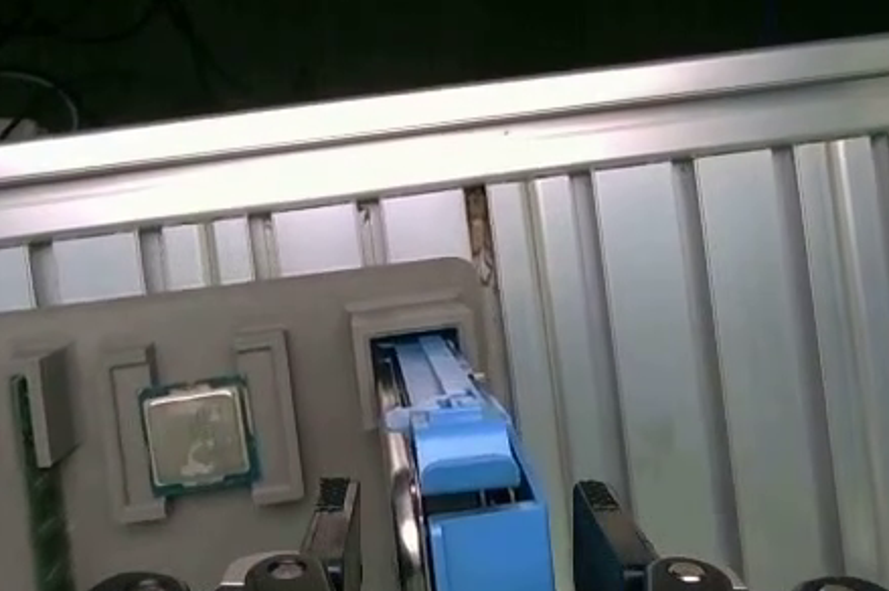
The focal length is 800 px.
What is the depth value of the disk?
0.158 meters

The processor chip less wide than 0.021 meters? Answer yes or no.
no

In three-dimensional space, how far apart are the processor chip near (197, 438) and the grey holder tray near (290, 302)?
0.055 meters

